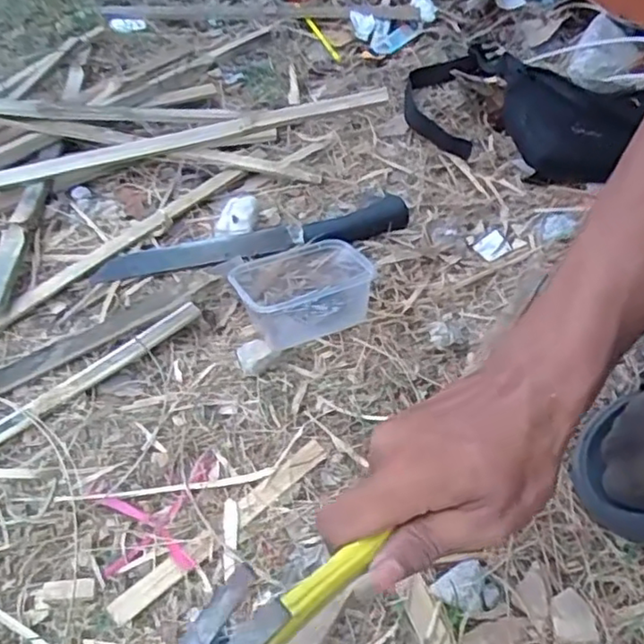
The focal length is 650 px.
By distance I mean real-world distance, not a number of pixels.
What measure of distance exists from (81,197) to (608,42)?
2.119 ft

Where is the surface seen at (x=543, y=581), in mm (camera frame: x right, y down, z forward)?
(134, 157, 402)

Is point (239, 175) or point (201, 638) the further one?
point (239, 175)

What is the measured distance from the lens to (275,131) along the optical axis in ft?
2.366

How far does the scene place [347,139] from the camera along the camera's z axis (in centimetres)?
72.4

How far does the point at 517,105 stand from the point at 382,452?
478 millimetres

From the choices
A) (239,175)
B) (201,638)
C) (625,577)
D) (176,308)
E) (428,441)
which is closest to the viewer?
(201,638)

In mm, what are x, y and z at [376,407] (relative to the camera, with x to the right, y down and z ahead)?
(40, 64, 486)

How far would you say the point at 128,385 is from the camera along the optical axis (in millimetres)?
517

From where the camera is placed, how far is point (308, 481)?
0.452 m

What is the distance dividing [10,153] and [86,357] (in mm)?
283

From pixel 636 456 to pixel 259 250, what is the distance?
344 mm

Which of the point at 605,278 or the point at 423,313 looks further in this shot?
the point at 423,313

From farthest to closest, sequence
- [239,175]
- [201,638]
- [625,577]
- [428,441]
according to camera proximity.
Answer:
[239,175] → [625,577] → [428,441] → [201,638]

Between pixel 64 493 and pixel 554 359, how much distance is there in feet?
1.134

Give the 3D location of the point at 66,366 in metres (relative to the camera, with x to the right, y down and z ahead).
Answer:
(-0.210, 0.037, 0.532)

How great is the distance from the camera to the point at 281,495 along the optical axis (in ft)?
1.464

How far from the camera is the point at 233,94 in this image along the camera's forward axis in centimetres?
81.1

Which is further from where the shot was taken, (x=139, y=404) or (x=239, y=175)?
(x=239, y=175)

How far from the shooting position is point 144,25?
3.037 feet

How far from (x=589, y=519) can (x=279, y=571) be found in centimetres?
20.1

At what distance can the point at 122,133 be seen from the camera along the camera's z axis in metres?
0.697

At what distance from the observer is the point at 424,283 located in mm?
581
